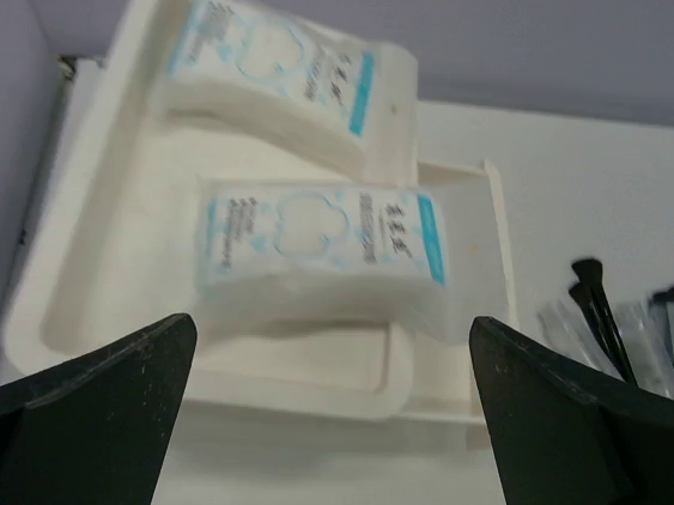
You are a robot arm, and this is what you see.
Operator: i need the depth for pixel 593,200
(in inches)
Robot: About 25.8 in.
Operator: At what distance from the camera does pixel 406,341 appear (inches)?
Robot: 10.1 in or so.
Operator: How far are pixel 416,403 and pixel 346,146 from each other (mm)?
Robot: Straight line: 308 mm.
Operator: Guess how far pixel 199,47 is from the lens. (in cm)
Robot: Its depth is about 28.3 cm.
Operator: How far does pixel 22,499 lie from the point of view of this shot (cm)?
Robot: Close to 7.4 cm.
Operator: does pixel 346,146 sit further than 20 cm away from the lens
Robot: yes
